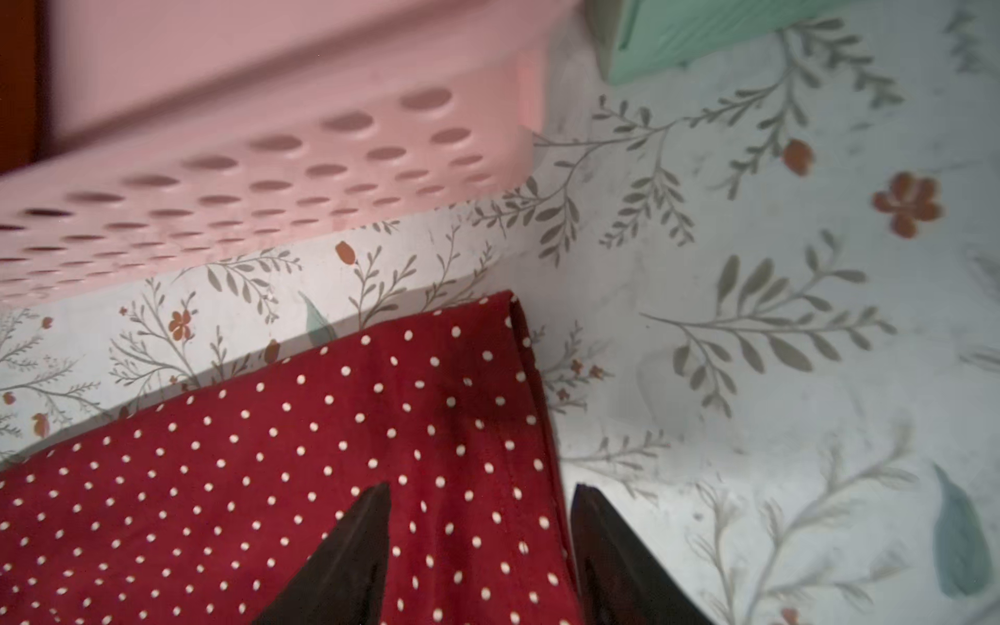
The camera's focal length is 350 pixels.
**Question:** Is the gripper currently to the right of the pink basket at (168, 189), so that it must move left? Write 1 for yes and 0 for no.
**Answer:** 1

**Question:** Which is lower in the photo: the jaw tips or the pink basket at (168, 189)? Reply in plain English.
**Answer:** In the photo, the jaw tips appear lower than the pink basket at (168, 189).

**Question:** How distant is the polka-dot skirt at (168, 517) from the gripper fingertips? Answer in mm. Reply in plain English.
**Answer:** Measured from the fingertips, the polka-dot skirt at (168, 517) is 158 mm away.

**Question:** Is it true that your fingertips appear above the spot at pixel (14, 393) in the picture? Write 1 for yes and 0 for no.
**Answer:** 0.

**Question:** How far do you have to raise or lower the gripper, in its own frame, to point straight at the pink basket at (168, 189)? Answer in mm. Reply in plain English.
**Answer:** The up/down offset of the pink basket at (168, 189) from the tool axis, in the gripper's own frame, is 76 mm up.

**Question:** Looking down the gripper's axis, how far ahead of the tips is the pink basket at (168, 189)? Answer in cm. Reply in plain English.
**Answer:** Ignoring sideways offset, the pink basket at (168, 189) is ahead of the fingertips along the approach axis by 1.4 cm.

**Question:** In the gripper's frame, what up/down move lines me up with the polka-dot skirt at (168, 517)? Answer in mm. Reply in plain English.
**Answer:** The up/down move of the end effector in its own frame that lines it up with the polka-dot skirt at (168, 517) is 59 mm down.

